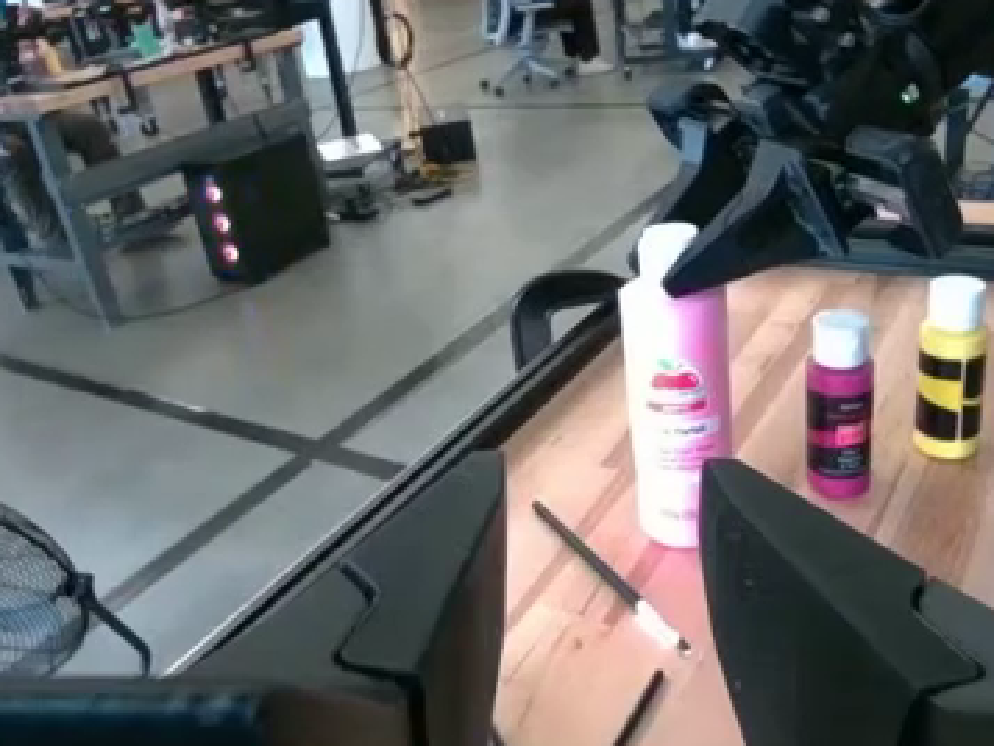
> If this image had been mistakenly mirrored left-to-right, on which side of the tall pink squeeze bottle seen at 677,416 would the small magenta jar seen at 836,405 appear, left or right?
Left.
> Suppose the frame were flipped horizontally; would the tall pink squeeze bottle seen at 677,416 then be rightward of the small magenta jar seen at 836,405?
Yes.
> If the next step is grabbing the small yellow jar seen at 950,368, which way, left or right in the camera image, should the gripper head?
Right.
